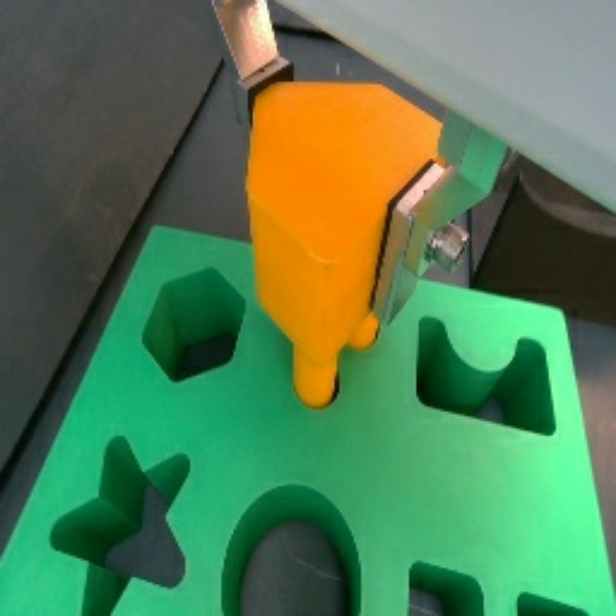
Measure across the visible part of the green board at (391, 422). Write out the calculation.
Real size ≈ 22.9 cm
Endpoints: (66, 422), (581, 422)
Size in the image = 581 - 66 = 515 px
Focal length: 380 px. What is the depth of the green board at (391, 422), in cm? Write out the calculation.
Distance = focal length × real size / size in the image = 380 × 22.9 / 515 = 16.9 cm
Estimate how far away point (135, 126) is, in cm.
28.6
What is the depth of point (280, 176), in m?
0.114
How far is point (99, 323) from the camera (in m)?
0.249
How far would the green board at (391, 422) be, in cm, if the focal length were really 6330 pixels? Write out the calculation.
Distance = focal length × real size / size in the image = 6330 × 22.9 / 515 = 281.5 cm
